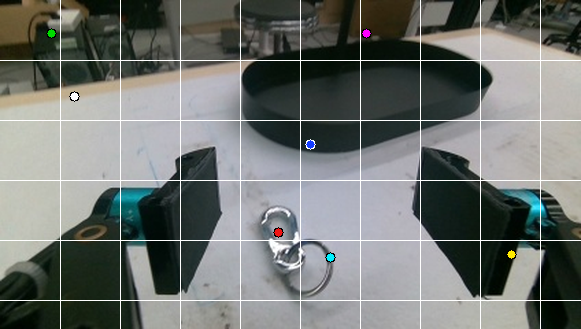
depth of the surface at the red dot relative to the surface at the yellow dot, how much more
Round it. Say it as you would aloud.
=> twelve centimetres
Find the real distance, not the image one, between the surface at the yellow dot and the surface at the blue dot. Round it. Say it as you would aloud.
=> nineteen centimetres
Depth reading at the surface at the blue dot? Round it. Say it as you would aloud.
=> twenty-five centimetres
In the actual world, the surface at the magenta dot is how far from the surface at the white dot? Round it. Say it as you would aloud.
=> two hundred sixty-two centimetres
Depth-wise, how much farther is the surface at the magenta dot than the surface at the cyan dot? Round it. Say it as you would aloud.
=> two hundred thirty-six centimetres
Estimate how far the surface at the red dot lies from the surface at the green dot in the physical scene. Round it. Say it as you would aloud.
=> one hundred forty-five centimetres
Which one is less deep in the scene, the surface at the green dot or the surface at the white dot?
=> the surface at the white dot
